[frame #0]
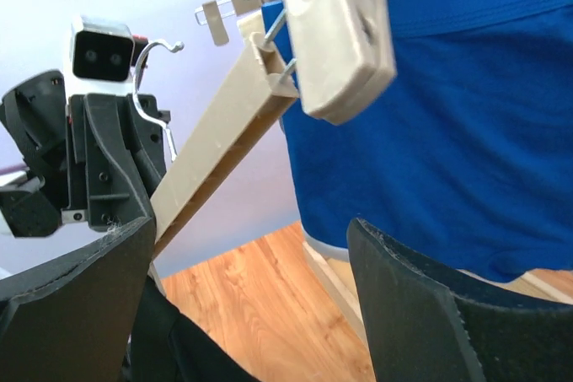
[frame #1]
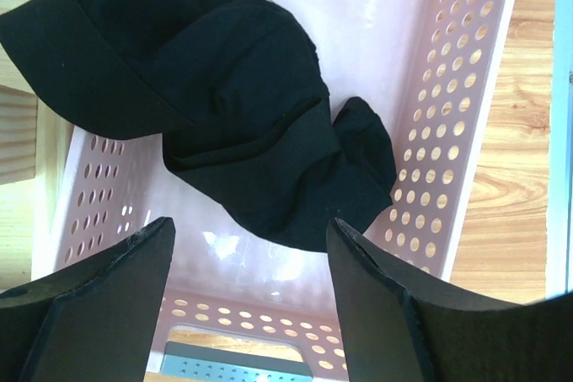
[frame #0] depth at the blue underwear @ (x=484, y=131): 216 mm
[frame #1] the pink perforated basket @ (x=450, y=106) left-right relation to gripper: right
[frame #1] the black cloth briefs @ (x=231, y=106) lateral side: left
